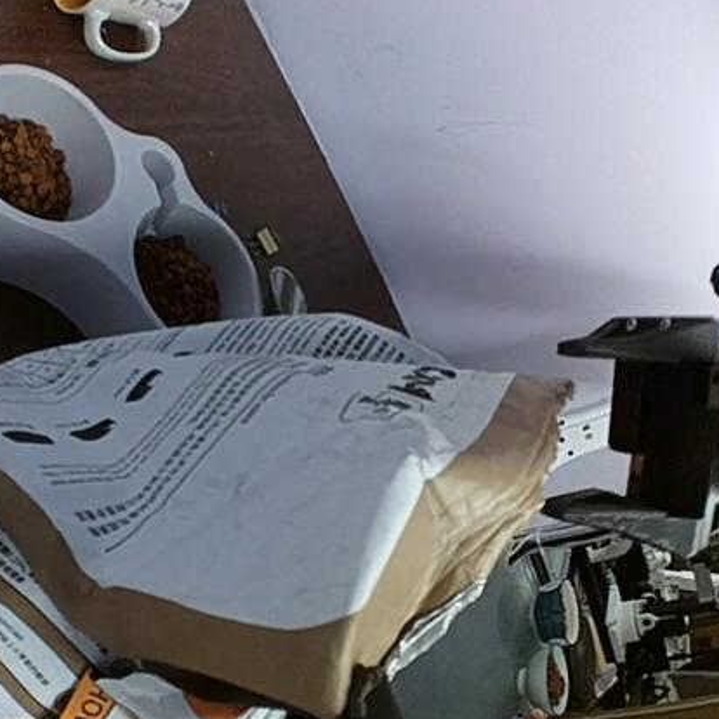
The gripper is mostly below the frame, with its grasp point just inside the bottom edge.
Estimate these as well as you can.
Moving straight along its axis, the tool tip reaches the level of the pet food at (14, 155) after 12.0in.
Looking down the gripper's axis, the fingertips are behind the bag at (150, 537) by 1.3in.
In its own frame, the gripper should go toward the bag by 1.7in to the left and 0.3in up.
